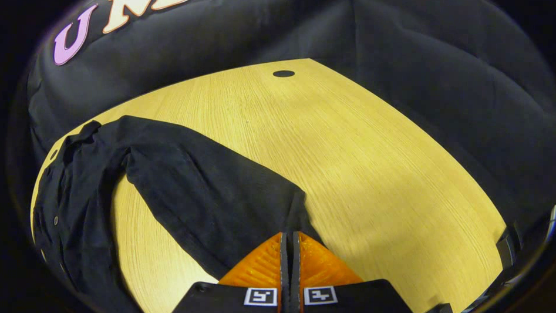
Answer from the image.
Of point (401,104) and point (229,295), which has the smaller depth? -> Point (229,295).
Range to point (302,211) (cm)? -> Approx. 14.9 cm.
Out of point (440,190) and point (242,277), which one is the farther away? -> Point (440,190).
If I'm looking through this camera, how far away is point (250,282) (cm)? -> Approx. 7.4 cm.
At what distance from the camera does point (123,205) appear (cm)? -> Approx. 16.0 cm.
What's the distance between point (123,205) and point (440,190) (cm)? -> Approx. 35.4 cm.
